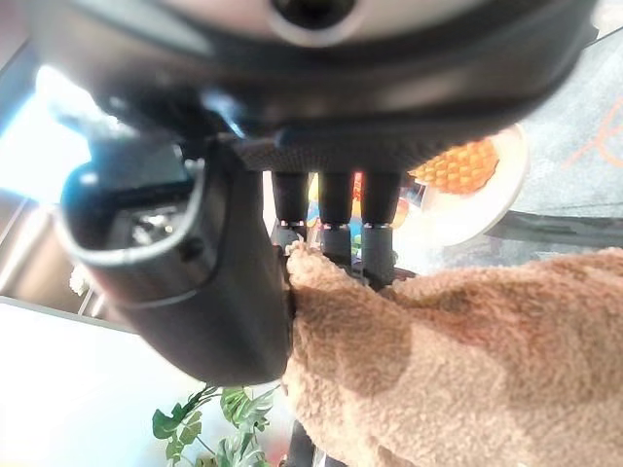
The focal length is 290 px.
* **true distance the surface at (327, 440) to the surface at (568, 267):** 0.10 meters.
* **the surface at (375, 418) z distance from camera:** 0.09 meters.
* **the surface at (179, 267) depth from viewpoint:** 0.05 meters.
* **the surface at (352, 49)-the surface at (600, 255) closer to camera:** The surface at (352, 49).
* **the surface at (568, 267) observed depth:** 0.10 meters.
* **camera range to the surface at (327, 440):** 0.10 meters.
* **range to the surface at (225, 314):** 0.07 meters.
